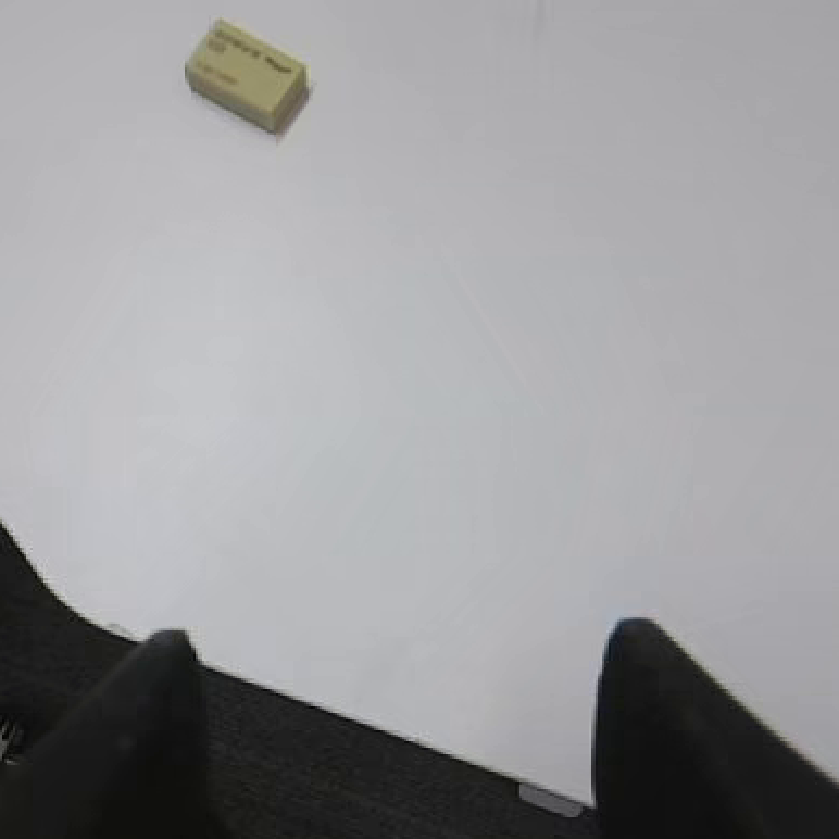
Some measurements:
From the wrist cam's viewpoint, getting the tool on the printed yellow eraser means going up.
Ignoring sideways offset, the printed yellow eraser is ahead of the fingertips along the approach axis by 0.254 meters.
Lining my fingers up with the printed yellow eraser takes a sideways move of 0.049 meters to the left.
